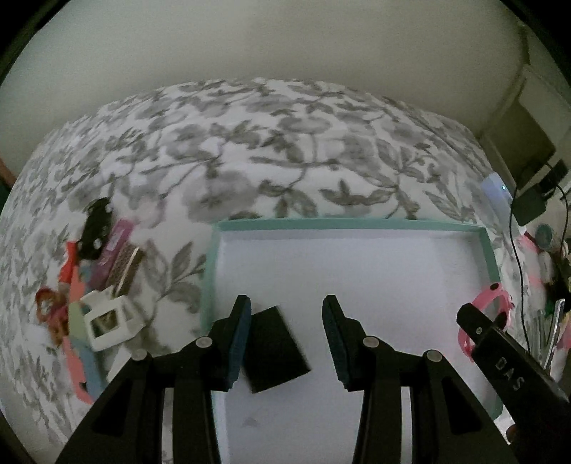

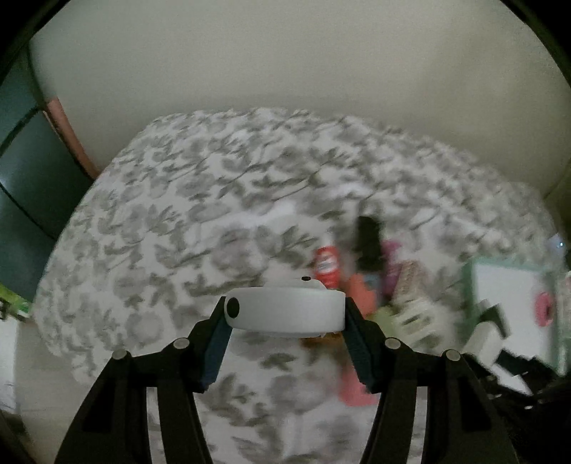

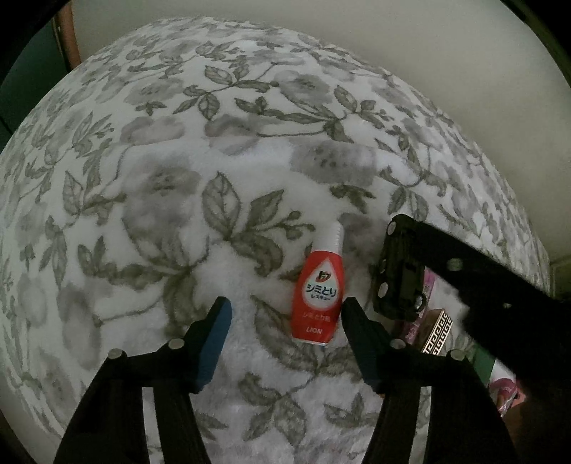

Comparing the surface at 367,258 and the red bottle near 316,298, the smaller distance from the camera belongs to the red bottle near 316,298.
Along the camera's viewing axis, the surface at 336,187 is 16 cm out.
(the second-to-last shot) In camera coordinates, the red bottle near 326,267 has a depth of 23 cm.
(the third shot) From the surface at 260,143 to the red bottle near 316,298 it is 11 cm.
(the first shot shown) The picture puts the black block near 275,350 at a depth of 13 cm.
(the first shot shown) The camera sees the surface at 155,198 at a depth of 20 cm.
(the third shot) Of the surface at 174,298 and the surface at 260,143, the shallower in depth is the surface at 174,298.
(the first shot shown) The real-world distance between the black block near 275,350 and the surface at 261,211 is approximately 12 cm.
